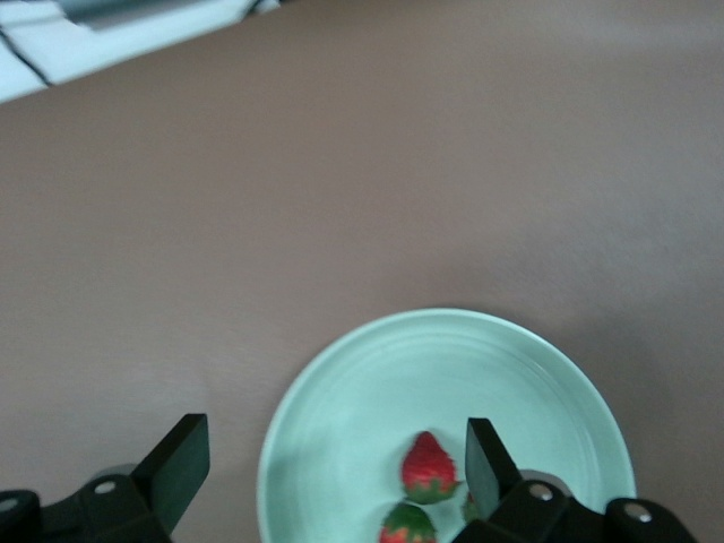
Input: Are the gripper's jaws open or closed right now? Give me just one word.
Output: Open
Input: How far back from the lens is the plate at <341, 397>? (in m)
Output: 0.259 m
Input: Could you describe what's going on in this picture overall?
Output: A pale mint-green plate with red strawberries on it sits on a plain brownish-grey surface. Two black gripper jaws reach in from the bottom, spread apart, with the right one over the plate. Something pale with dark lines shows in the top left corner, beyond the edge of the surface.
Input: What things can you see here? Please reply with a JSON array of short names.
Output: ["plate", "strawberries", "gripper jaws", "tabletop"]
